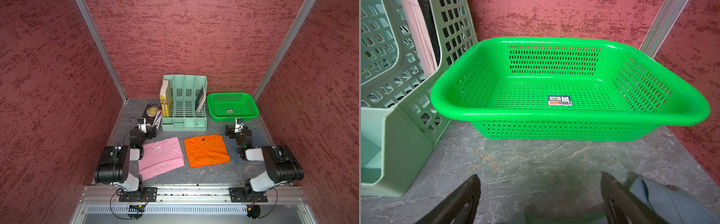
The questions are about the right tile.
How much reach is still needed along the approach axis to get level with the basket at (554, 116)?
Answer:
Approx. 6.2 cm
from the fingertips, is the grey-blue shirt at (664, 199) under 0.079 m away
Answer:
No
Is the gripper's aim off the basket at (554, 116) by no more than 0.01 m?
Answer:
No
